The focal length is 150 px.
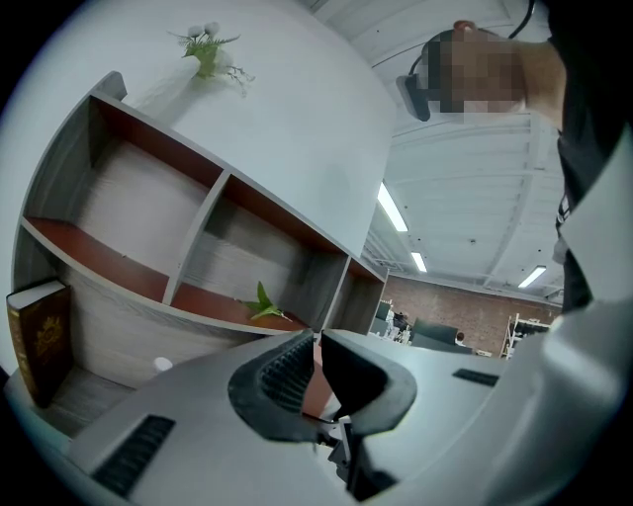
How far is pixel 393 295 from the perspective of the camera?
474.3 centimetres

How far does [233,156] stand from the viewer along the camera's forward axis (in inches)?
11.37

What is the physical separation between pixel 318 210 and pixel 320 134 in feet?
0.921

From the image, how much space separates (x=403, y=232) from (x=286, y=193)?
318.2cm

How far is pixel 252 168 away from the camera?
1.056 ft

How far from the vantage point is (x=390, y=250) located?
154.59 inches

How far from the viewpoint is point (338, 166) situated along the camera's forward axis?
505 millimetres

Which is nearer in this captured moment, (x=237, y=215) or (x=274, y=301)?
(x=237, y=215)

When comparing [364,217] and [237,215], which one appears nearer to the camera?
[237,215]

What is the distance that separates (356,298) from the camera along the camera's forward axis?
0.566 metres

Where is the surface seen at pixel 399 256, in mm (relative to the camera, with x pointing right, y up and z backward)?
(2422, -39, -4030)

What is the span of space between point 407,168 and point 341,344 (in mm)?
2213

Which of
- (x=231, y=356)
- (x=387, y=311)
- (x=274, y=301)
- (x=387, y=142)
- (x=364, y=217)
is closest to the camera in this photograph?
(x=231, y=356)

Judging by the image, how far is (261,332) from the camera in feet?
0.770

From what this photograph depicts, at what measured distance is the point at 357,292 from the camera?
576mm

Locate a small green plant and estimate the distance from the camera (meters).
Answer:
(266, 303), 0.311 meters

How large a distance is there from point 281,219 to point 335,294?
0.683 feet

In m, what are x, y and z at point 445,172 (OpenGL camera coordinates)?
(1.559, 1.001, -1.322)
